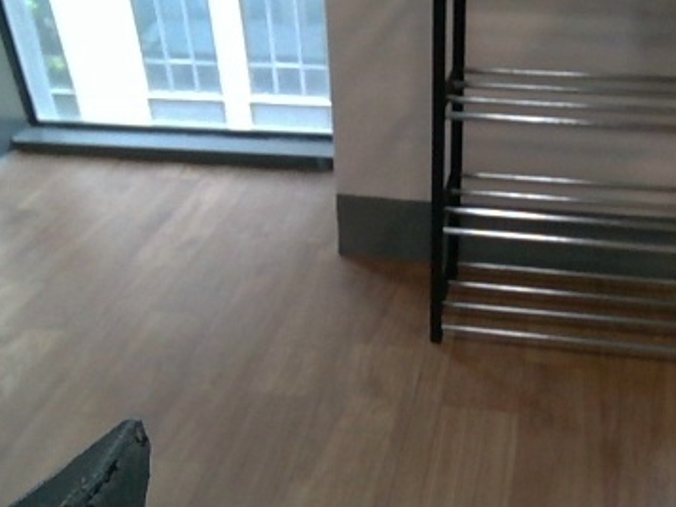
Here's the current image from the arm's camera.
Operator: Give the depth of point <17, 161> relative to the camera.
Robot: 1781 millimeters
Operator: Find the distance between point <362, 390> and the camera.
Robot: 1000 millimeters
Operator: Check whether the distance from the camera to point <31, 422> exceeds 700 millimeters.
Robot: yes
